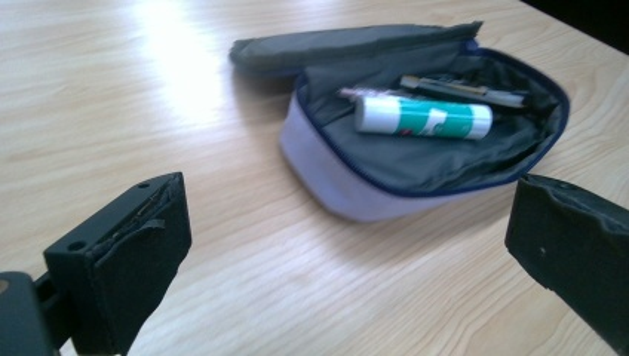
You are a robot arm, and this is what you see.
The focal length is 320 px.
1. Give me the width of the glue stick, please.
The true width of the glue stick is 2.4 cm.
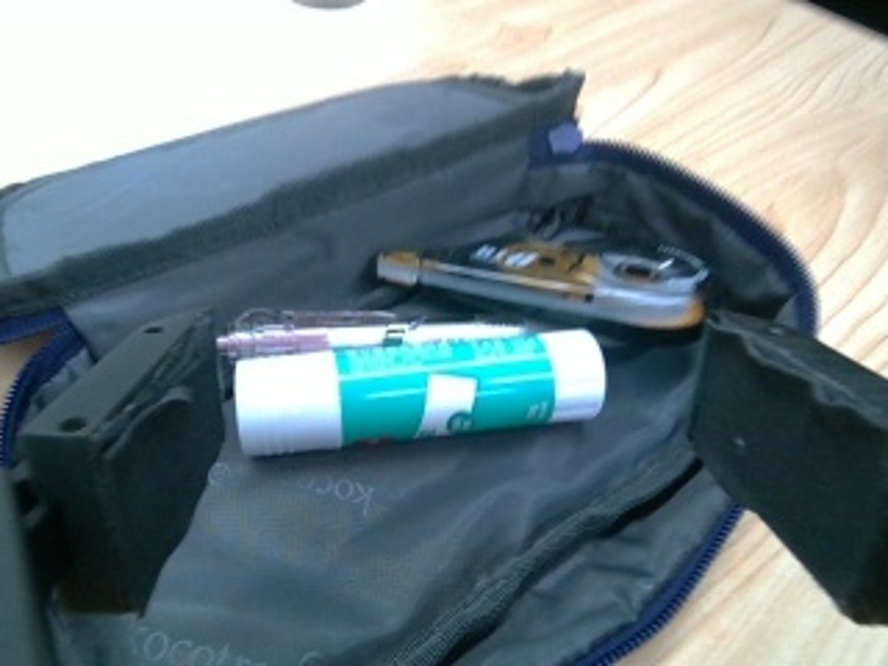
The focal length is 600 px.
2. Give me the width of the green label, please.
The true width of the green label is 2.4 cm.
